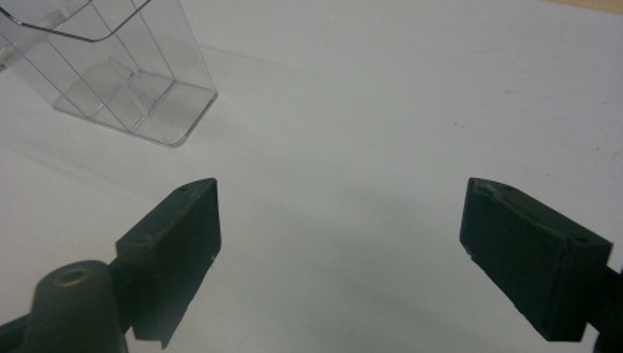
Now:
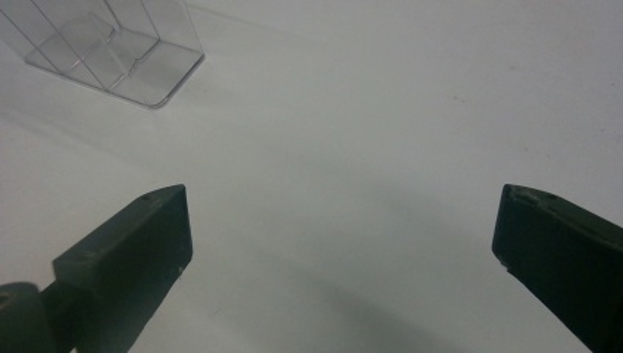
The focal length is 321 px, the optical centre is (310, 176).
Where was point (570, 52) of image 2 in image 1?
[562, 73]
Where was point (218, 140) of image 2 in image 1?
[235, 175]
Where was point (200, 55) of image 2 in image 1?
[213, 93]
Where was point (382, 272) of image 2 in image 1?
[396, 296]
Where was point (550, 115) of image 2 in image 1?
[546, 136]
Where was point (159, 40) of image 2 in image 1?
[175, 81]
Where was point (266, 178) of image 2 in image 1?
[282, 210]
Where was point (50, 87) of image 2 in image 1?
[77, 131]
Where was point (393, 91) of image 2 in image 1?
[396, 120]
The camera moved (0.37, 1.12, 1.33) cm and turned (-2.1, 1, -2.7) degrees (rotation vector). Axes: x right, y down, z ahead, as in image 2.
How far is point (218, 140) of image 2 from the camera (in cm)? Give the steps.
Same point in image 1: (235, 175)
Lens distortion: small
Corrected for the turn = (235, 175) rotated by (2.1, -1, 2.7) degrees = (229, 160)
Parallax in y = 160 − 140 = 20 px
Pixels from centre = 160 − 176 = -16 px
Depth = (focal length × move down − pixels from centre × move ahead) / parallax = (321 × 1.12 − (-16) × 1.33) / 20 = (359.52 − (-21.28)) / 20 = 380.8 / 20 = 19.0 cm
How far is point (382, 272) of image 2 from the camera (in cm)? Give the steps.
Same point in image 1: (396, 296)
Lens distortion: small
Corrected for the turn = (396, 296) rotated by (2.1, -1, 2.7) degrees = (384, 286)
Parallax in y = 286 − 272 = 14 px
Pixels from centre = 286 − 176 = 110 px
Depth = (focal length × move down − pixels from centre × move ahead) / parallax = (321 × 1.12 − 110 × 1.33) / 14 = (359.52 − 146.3) / 14 = 213.22 / 14 = 15.2 cm
